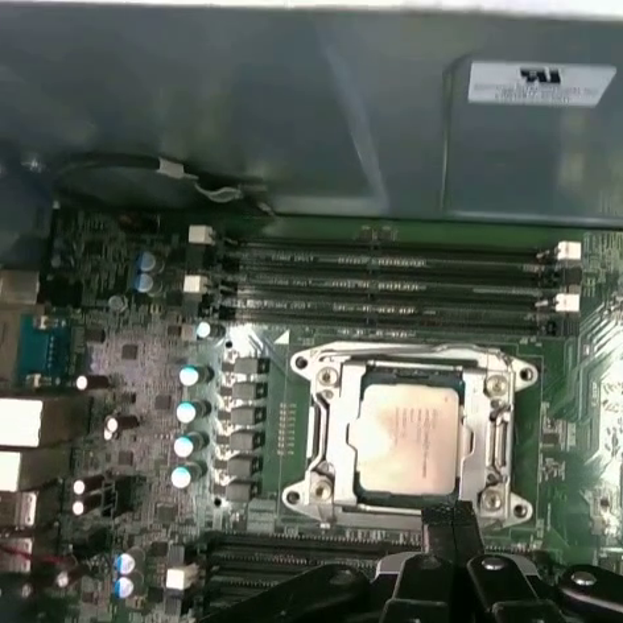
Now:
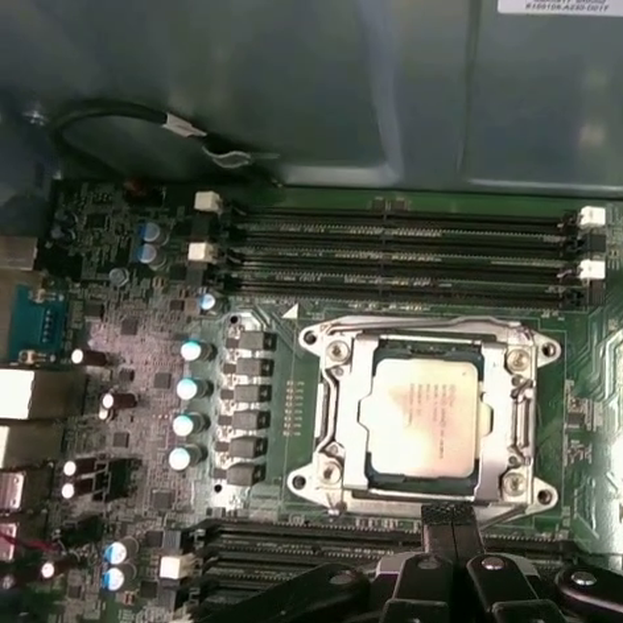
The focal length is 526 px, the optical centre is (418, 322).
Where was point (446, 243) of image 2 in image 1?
[430, 273]
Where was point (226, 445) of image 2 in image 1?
[224, 463]
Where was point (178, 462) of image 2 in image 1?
[180, 481]
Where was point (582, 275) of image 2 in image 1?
[558, 307]
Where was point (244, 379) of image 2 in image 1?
[240, 402]
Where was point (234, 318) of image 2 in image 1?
[229, 343]
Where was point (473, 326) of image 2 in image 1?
[455, 353]
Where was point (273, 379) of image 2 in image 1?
[267, 401]
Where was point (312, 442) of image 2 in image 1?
[304, 461]
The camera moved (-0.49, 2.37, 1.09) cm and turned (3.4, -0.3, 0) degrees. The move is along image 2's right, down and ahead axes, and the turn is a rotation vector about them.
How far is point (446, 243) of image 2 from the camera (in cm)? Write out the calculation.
Match in image 1: (430, 273)
Lens distortion: small
Corrected for the turn = (430, 273) rotated by (-3.4, 0.3, 0) degrees = (433, 304)
Disparity in y = 304 − 243 = 61 px
Pixels from centre = 304 − 322 = -18 px
Depth = (focal length × move down − pixels from centre × move ahead) / disparity = (526 × 2.37 − (-18) × 1.09) / 61 = (1246.62 − (-19.62)) / 61 = 1266.24 / 61 = 20.8 cm
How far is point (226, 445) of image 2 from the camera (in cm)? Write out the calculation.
Match in image 1: (224, 463)
Lens distortion: small
Corrected for the turn = (224, 463) rotated by (-3.4, 0.3, 0) degrees = (224, 497)
Disparity in y = 497 − 445 = 52 px
Pixels from centre = 497 − 322 = 175 px
Depth = (focal length × move down − pixels from centre × move ahead) / disparity = (526 × 2.37 − 175 × 1.09) / 52 = (1246.62 − 190.75) / 52 = 1055.87 / 52 = 20.3 cm
